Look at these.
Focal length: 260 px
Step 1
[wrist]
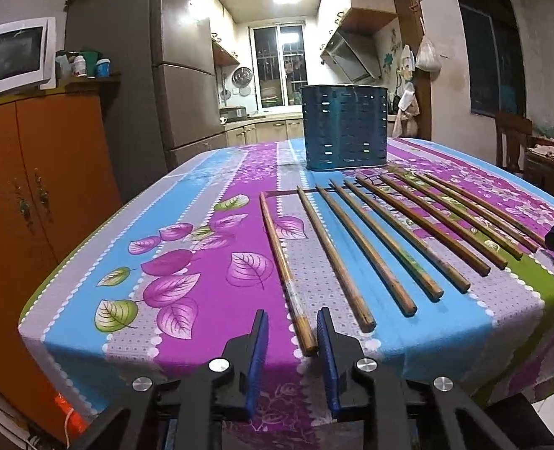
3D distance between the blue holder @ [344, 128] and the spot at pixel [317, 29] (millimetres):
3733
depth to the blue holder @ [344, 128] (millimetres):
381
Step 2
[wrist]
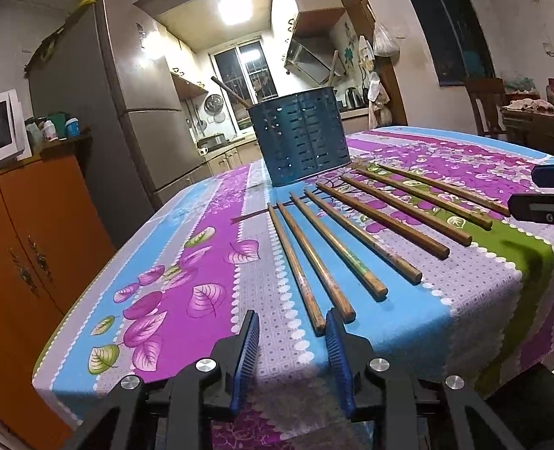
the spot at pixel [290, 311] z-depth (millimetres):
150
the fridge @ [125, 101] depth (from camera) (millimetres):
799
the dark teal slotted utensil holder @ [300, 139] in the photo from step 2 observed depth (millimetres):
397
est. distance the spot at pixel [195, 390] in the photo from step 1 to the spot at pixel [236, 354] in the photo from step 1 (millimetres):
24
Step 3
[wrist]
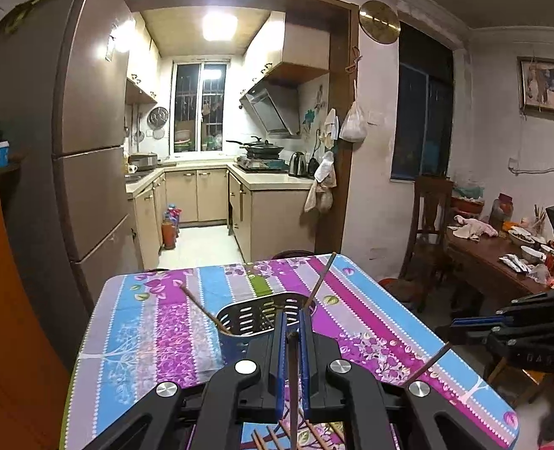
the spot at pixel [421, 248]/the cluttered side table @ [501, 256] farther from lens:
spot at pixel [421, 248]
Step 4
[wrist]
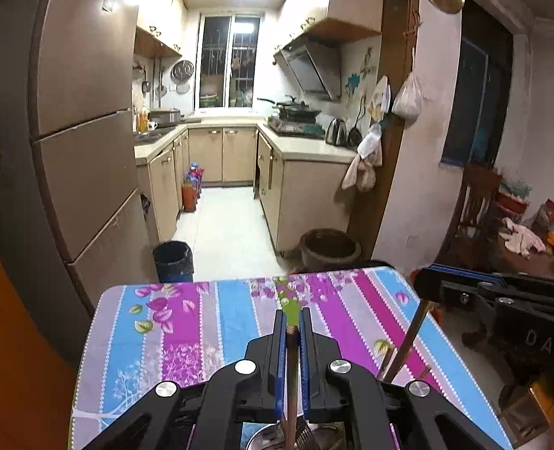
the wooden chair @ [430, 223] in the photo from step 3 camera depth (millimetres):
1898
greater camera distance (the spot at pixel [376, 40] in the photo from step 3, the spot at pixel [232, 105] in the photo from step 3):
spot at pixel [232, 105] in the photo from step 3
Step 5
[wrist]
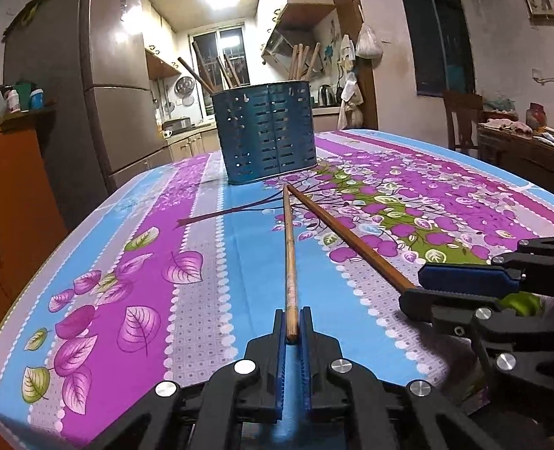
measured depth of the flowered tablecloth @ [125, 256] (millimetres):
239
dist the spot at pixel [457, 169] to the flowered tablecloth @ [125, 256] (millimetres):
478
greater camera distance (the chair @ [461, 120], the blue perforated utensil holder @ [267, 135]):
chair
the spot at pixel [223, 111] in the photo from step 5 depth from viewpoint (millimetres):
335
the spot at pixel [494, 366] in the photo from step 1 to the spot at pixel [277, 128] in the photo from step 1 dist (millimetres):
3345
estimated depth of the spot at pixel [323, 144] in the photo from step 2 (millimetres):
408
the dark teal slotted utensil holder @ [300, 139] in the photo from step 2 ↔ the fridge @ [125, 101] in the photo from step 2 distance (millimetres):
829
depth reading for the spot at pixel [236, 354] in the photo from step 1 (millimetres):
82
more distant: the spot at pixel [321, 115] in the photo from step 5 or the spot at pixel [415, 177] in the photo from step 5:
spot at pixel [321, 115] in the photo from step 5
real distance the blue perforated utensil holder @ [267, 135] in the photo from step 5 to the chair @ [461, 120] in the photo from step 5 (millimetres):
2012
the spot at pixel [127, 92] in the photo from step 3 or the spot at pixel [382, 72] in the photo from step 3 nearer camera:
spot at pixel [382, 72] in the photo from step 3
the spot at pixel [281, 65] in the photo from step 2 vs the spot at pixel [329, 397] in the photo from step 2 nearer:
spot at pixel [329, 397] in the photo from step 2
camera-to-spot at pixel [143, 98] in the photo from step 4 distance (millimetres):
2368
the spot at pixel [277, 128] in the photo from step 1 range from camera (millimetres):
3171
